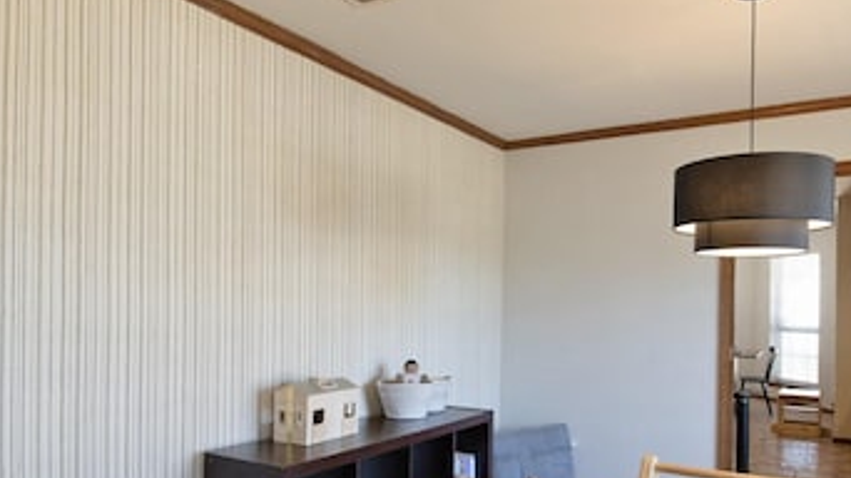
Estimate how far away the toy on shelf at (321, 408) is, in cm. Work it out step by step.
Opposite edges: (271, 412), (360, 412)
Physical size: about 37.0 cm
Size in the image = 360 - 271 = 89 px
Focal length: about 660 px
Depth = focal length * physical size / size in the image = 660 * 37.0 / 89 = 274.4 cm
